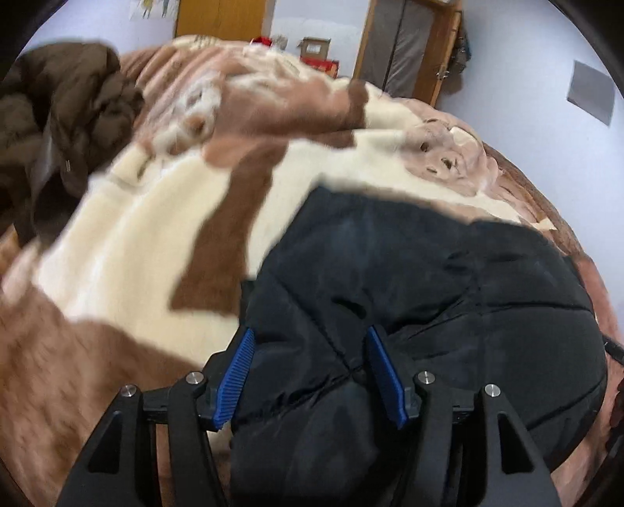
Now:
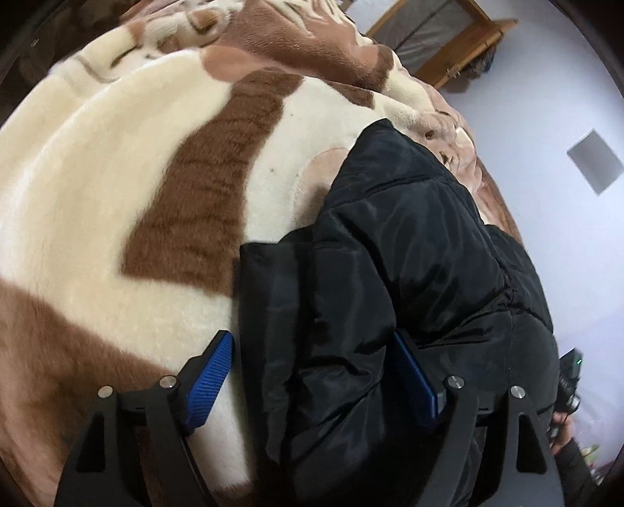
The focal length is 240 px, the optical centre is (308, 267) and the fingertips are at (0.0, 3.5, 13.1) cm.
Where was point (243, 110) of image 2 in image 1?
[241, 191]
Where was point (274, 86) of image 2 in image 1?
[264, 162]
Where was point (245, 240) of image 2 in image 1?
[247, 278]
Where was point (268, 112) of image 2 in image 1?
[261, 186]
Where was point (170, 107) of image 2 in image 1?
[188, 202]
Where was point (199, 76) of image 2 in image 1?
[204, 173]
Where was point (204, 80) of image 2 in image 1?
[208, 175]
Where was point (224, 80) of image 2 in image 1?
[224, 169]
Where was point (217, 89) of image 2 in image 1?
[220, 179]
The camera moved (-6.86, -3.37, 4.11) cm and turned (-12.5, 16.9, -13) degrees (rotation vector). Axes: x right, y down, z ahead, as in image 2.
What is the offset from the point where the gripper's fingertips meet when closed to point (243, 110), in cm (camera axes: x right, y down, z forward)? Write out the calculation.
Match in image 1: (241, 191)
Lens distortion: too large to triangulate
Depth by eye ≈ 18.0 cm
Right of the camera ≈ -5.9 cm
Down from the camera ≈ -14.4 cm
From the fingertips = (right, down, depth) - fingertips = (-5.9, -14.4, 18.0) - (0.0, 3.5, 13.1) = (-5.9, -17.9, 4.9) cm
Between the fingers? no
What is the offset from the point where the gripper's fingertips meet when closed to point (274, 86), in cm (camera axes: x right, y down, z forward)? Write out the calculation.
Match in image 1: (264, 162)
Lens distortion: too large to triangulate
Depth by eye ≈ 22.2 cm
Right of the camera ≈ -4.0 cm
Down from the camera ≈ -21.4 cm
From the fingertips = (right, down, depth) - fingertips = (-4.0, -21.4, 22.2) - (0.0, 3.5, 13.1) = (-4.0, -24.9, 9.1) cm
Between the fingers? no
